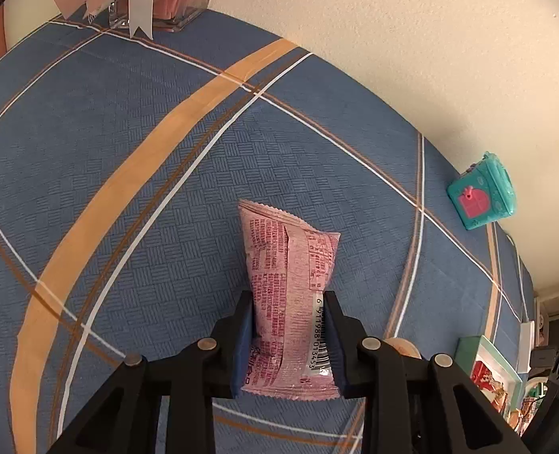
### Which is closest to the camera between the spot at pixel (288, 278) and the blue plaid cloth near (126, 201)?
spot at pixel (288, 278)

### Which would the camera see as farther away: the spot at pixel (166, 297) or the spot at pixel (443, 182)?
spot at pixel (443, 182)

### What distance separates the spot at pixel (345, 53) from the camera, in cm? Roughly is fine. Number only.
26

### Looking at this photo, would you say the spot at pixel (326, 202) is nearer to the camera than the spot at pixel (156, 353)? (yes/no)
no

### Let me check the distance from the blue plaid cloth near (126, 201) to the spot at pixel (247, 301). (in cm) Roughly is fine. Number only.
10

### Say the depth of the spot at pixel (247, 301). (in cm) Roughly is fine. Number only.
11

